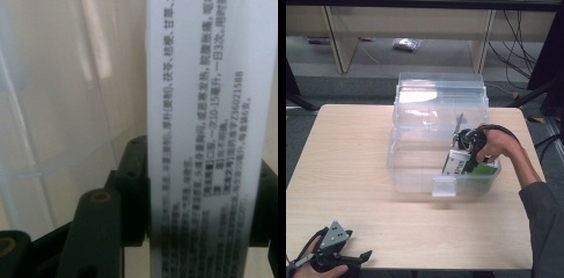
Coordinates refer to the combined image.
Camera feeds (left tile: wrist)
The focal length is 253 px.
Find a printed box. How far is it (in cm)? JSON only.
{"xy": [212, 116], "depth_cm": 6.1}
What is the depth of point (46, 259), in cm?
6.5
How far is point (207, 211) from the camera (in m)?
0.069
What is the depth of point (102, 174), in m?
0.182
